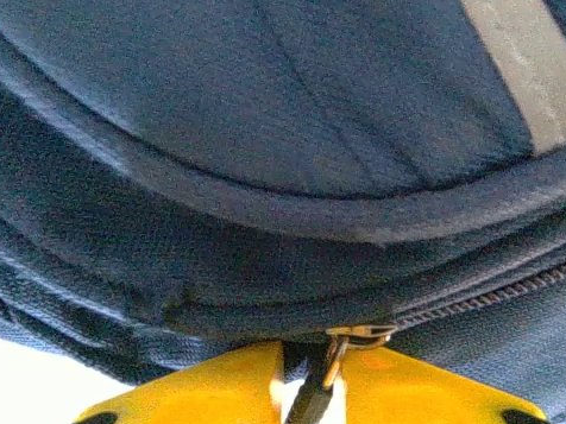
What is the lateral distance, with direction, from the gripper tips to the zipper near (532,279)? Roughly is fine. Right: 4 centimetres.
